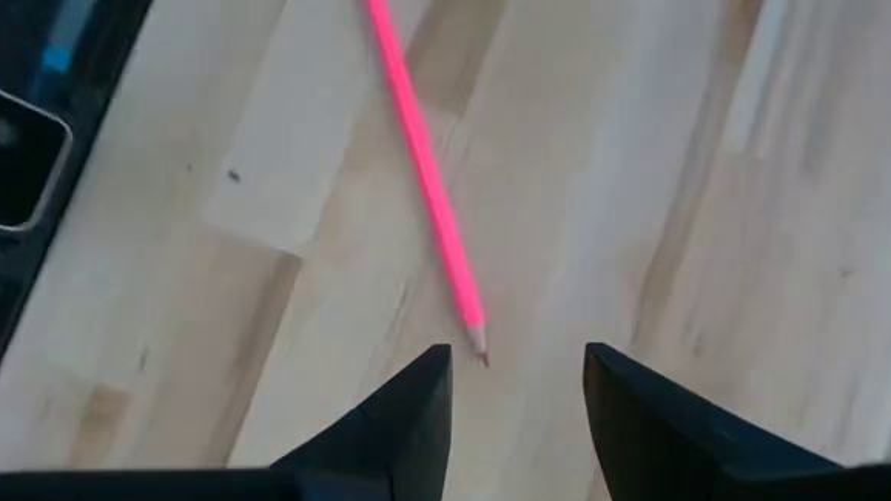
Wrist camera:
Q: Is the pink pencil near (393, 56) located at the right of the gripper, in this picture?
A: no
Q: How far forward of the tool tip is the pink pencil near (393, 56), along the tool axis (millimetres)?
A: The axial distance from the jaws to the pink pencil near (393, 56) is 112 millimetres.
